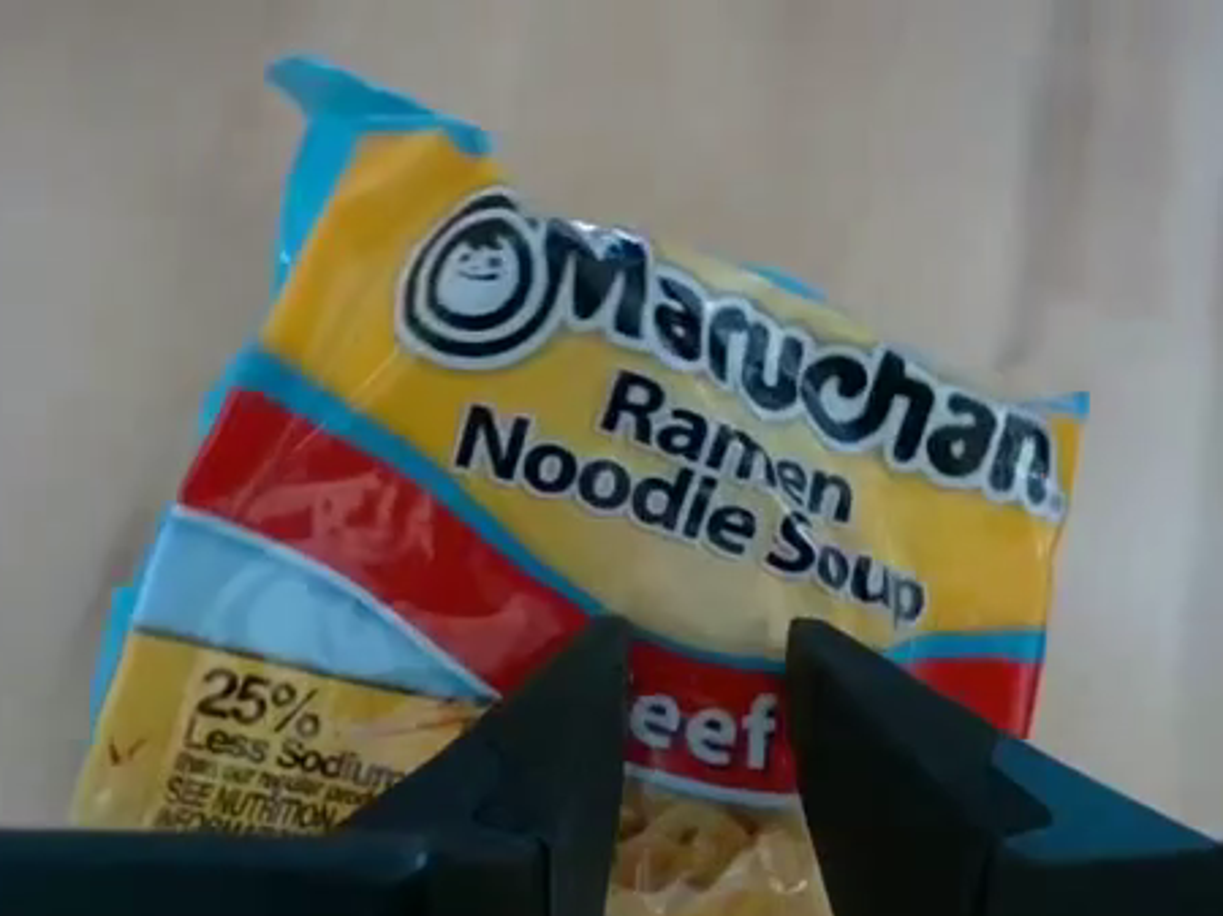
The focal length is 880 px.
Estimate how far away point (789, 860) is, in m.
0.102
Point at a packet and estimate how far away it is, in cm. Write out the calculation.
Pixel: (561, 425)
Endpoints: (205, 444), (1032, 683)
Apparent size = √((1032 − 205)² + (683 − 444)²) = 861 px
Real size ≈ 10.3 cm
Depth = focal length × real size ÷ apparent size = 880 × 10.3 ÷ 861 = 10.5 cm
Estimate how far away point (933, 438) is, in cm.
10.9
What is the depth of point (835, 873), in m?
0.088
